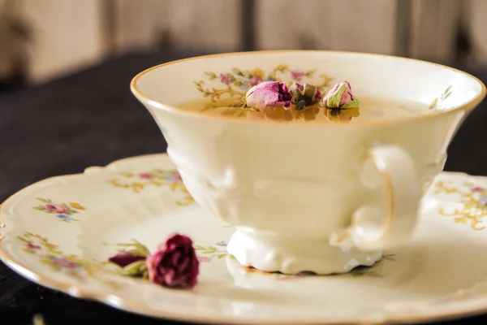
The spot at pixel (187,70) — depth?
A. 51.6 cm B. 36.5 cm
B
Estimate the camera's range to the cup handle.
A. 55.4 cm B. 28.2 cm
B
Which is closer to the camera if you compare the teacup @ (311,161) and the spot at pixel (129,242)?
A. the spot at pixel (129,242) B. the teacup @ (311,161)
B
depth of the cup foot
A. 94.6 cm B. 19.0 cm C. 32.5 cm D. 55.4 cm
C
Estimate how far from the lens the spot at pixel (45,231) is.
A. 7.7 cm B. 16.3 cm C. 34.5 cm
C
Give the 3D distance separating the cup foot @ (295,254) and the cup handle @ (391,205).
A. 2.5 cm B. 5.1 cm C. 10.3 cm D. 20.7 cm
B
